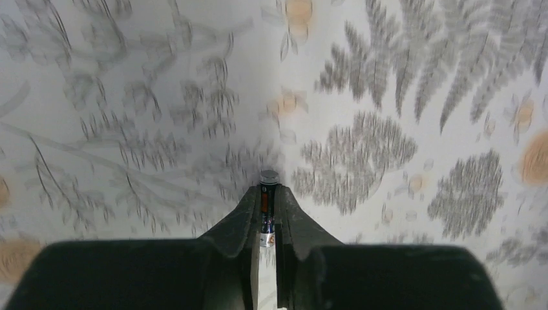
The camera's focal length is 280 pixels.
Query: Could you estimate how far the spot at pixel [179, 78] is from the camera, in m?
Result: The camera is 0.127 metres from the spot at pixel [179, 78].
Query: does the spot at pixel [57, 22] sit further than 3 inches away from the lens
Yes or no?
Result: yes
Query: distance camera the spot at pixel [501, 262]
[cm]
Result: Roughly 20.9 centimetres.
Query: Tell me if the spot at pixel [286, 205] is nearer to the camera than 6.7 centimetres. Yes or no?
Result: no
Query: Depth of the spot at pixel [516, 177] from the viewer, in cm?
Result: Looks like 18.5 centimetres.
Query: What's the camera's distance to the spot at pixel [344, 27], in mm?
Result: 134 millimetres, roughly.
